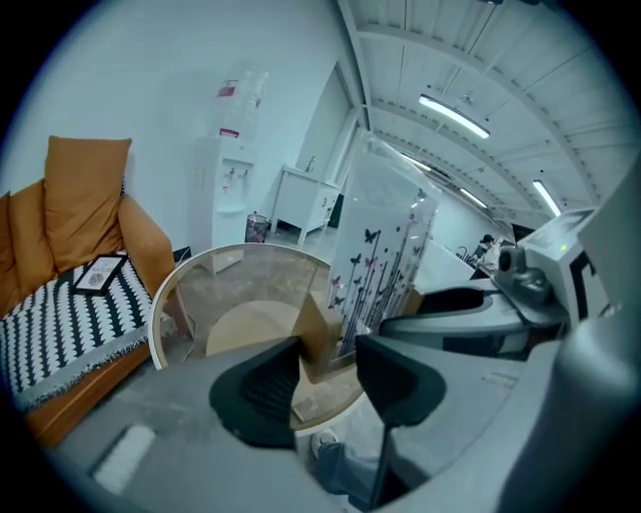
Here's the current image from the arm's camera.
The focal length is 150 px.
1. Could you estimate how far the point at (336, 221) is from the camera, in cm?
279cm.
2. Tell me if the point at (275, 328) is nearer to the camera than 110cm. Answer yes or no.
Yes.
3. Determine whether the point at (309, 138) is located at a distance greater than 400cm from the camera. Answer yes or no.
No.
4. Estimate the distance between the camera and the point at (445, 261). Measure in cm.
223cm.
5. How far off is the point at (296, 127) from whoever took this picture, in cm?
126cm.
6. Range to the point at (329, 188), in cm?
168cm.
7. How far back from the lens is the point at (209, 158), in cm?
57cm.
